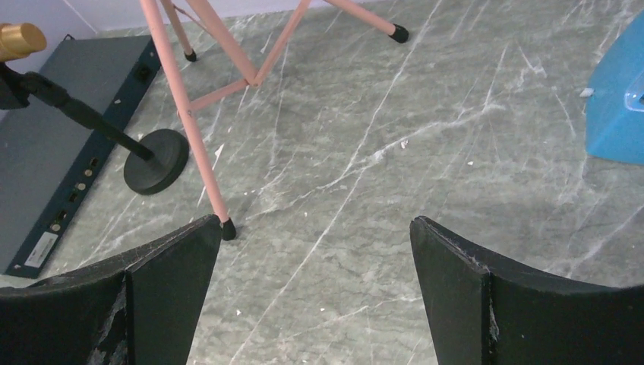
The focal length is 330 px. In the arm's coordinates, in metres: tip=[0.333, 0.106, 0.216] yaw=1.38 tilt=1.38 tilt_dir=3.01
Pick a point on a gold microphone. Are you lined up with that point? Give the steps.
Gold microphone: pixel (23, 41)
Going straight down, the gripper lands at: (390, 296)
Error right in the image ≈ -0.285 m
Error up in the image ≈ 0.206 m
Image right, in the arm's axes = (cos(yaw), sin(yaw)) = (cos(1.38), sin(1.38)) = (0.190, 0.982)
Image up, in the arm's axes = (-sin(yaw), cos(yaw)) = (-0.982, 0.190)
Move = error right · image right + error up · image up = -0.285 · (0.190, 0.982) + 0.206 · (-0.982, 0.190) = (-0.256, -0.241) m
Goal = tip + move = (0.333, 0.106) + (-0.256, -0.241) = (0.077, -0.135) m
Length of the move = √((-0.256)² + (-0.241)²) = 0.352 m
Lined up (within 0.02 m)? 0.352 ≥ 0.02, so no
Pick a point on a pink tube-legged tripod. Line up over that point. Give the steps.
Pink tube-legged tripod: pixel (211, 23)
Going straight down, the gripper lands at: (390, 296)
Error right in the image ≈ -0.148 m
Error up in the image ≈ 0.274 m
Image right, in the arm's axes = (cos(yaw), sin(yaw)) = (cos(1.38), sin(1.38)) = (0.190, 0.982)
Image up, in the arm's axes = (-sin(yaw), cos(yaw)) = (-0.982, 0.190)
Move = error right · image right + error up · image up = -0.148 · (0.190, 0.982) + 0.274 · (-0.982, 0.190) = (-0.297, -0.093) m
Goal = tip + move = (0.333, 0.106) + (-0.297, -0.093) = (0.036, 0.013) m
Length of the move = √((-0.297)² + (-0.093)²) = 0.311 m
Already lined up (within 0.02 m)? 0.311 ≥ 0.02, so no
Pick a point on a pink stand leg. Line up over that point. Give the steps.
Pink stand leg: pixel (181, 102)
Going straight down, the gripper lands at: (390, 296)
Error right in the image ≈ -0.169 m
Error up in the image ≈ 0.172 m
Image right, in the arm's axes = (cos(yaw), sin(yaw)) = (cos(1.38), sin(1.38)) = (0.190, 0.982)
Image up, in the arm's axes = (-sin(yaw), cos(yaw)) = (-0.982, 0.190)
Move = error right · image right + error up · image up = -0.169 · (0.190, 0.982) + 0.172 · (-0.982, 0.190) = (-0.201, -0.133) m
Goal = tip + move = (0.333, 0.106) + (-0.201, -0.133) = (0.132, -0.027) m
Length of the move = √((-0.201)² + (-0.133)²) = 0.241 m
Already lined up (within 0.02 m)? 0.241 ≥ 0.02, so no
